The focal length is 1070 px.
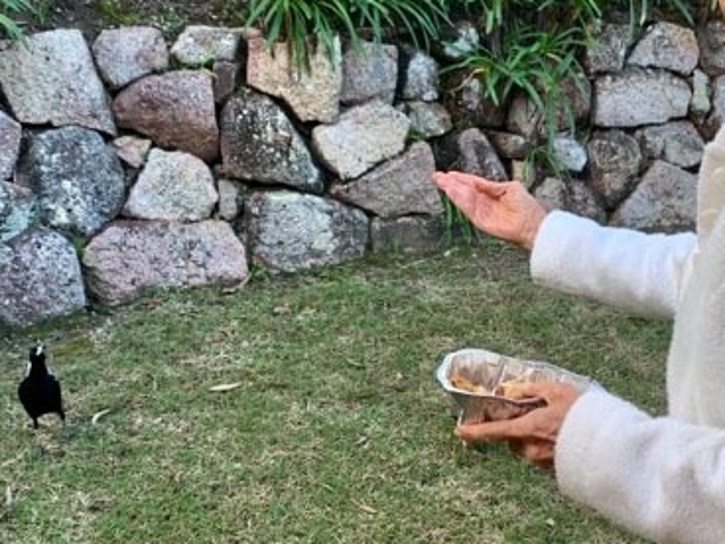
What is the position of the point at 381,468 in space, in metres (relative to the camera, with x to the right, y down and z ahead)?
(0.05, 0.48, 2.66)

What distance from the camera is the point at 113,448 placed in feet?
9.01

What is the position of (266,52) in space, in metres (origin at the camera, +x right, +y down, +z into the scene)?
(-0.32, -0.76, 3.70)

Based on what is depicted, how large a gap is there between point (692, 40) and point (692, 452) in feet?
13.0

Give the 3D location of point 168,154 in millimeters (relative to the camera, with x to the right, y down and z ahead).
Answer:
(-640, -393, 3646)

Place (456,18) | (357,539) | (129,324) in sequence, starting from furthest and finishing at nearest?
1. (456,18)
2. (129,324)
3. (357,539)

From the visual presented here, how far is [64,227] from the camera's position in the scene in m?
3.49

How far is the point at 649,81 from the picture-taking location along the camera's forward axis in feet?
14.2

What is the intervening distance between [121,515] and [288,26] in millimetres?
1881

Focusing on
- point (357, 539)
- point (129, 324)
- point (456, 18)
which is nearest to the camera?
point (357, 539)

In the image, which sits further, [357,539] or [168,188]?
[168,188]

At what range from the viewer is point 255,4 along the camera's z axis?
12.3 ft

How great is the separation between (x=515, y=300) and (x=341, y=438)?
107 centimetres

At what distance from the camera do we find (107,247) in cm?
354

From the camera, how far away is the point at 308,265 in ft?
12.6

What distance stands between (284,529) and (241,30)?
1.94m

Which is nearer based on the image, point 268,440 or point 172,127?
point 268,440

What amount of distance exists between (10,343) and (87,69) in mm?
894

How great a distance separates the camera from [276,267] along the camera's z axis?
3810 mm

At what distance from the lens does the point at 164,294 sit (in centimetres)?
362

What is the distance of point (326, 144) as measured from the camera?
3821mm

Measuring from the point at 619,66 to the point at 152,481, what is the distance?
264 centimetres

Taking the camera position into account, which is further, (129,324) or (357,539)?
(129,324)
